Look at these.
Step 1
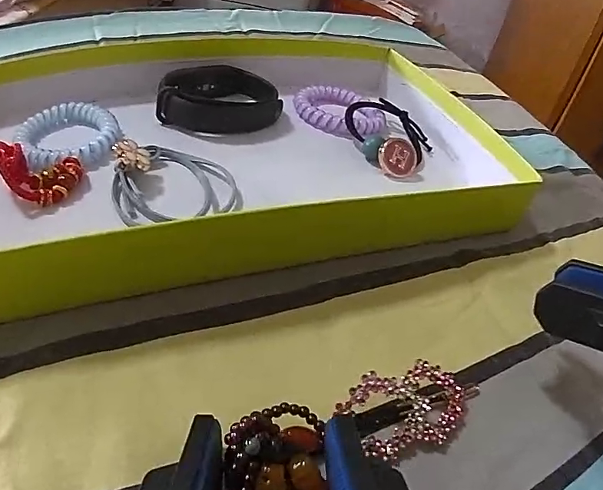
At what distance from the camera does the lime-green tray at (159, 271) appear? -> Its depth is about 14.8 cm.
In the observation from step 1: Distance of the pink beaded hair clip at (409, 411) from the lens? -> The camera is 14.3 cm from the pink beaded hair clip at (409, 411).
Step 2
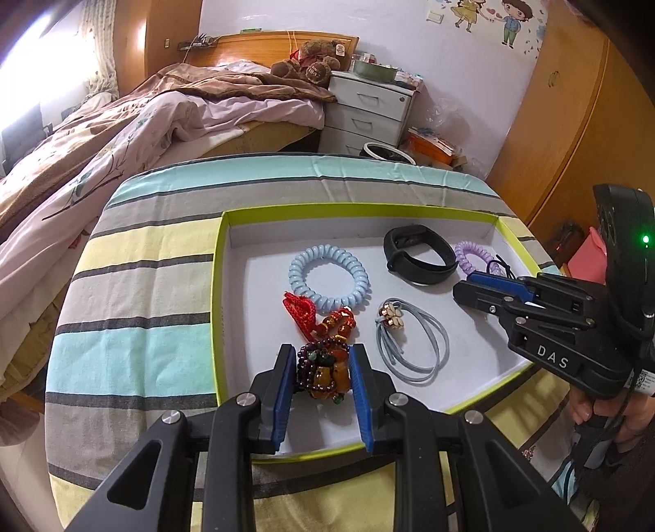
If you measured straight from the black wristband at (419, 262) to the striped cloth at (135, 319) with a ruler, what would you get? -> It comes to 20.0 cm.
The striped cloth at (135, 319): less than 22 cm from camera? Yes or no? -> yes
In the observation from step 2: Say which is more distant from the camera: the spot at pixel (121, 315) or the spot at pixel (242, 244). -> The spot at pixel (242, 244), by depth.
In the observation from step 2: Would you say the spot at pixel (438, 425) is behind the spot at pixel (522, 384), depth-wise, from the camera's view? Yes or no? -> no
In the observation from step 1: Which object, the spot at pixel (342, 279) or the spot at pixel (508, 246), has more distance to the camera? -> The spot at pixel (508, 246), I'd say.
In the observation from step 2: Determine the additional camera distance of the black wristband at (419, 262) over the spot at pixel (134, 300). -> Looks like 3.9 cm.
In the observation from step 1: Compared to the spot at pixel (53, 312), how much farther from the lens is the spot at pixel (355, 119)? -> It's 11.8 cm deeper.
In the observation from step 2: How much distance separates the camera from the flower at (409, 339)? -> The camera is 15.3 cm from the flower at (409, 339).
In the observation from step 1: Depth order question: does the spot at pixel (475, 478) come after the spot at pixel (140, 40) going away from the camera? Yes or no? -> no
